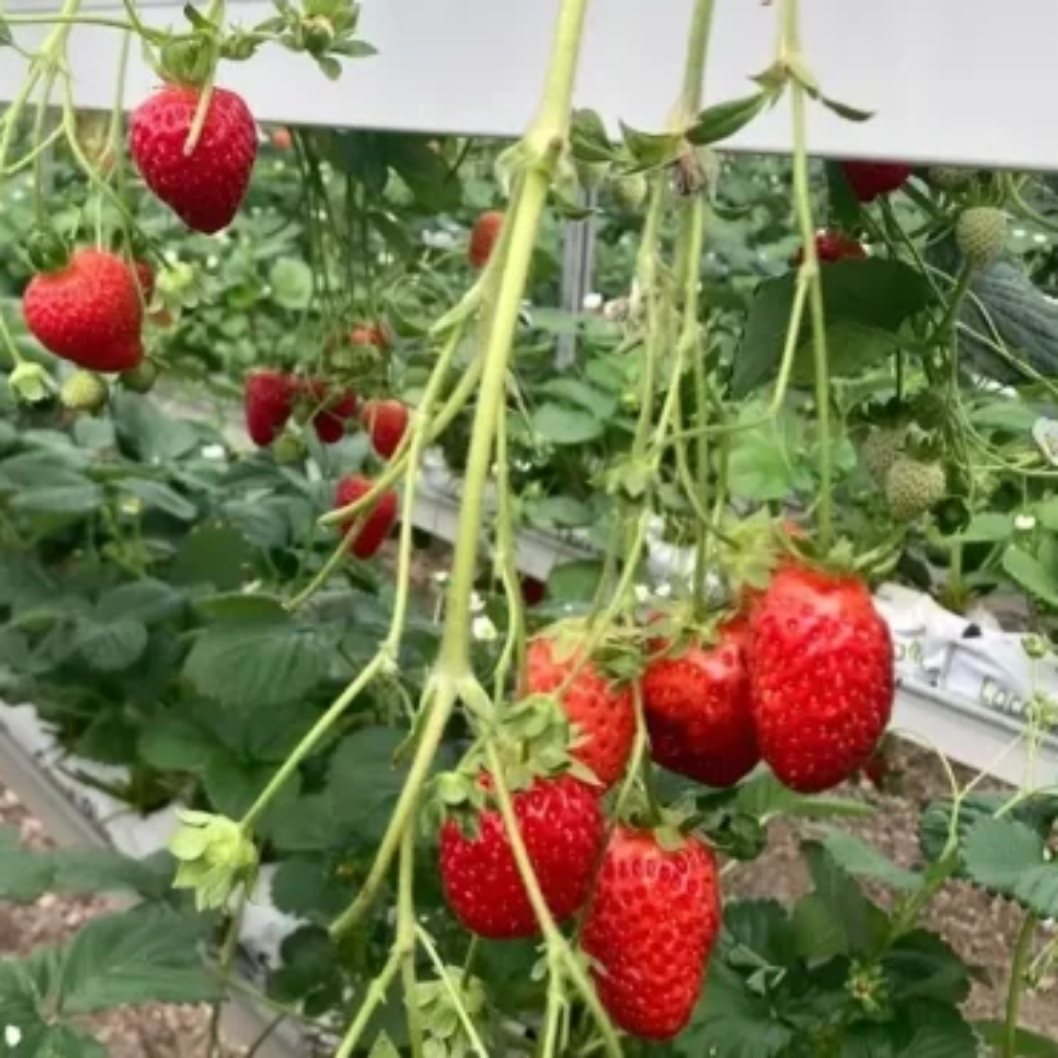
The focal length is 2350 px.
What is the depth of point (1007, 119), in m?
0.479
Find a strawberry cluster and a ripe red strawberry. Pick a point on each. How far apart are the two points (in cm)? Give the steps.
Strawberry cluster: pixel (694, 731), depth ≈ 48.3 cm
Ripe red strawberry: pixel (817, 677), depth ≈ 46.8 cm
Offset in the image plane ≈ 2.6 cm
Depth offset = 48.3 - 46.8 = 1.5 cm
Total distance = √(offset in the image plane² + depth offset²) = √(2.6² + 1.5²) = 3.0 cm
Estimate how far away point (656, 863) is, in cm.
49.1
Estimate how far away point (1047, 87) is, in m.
0.471
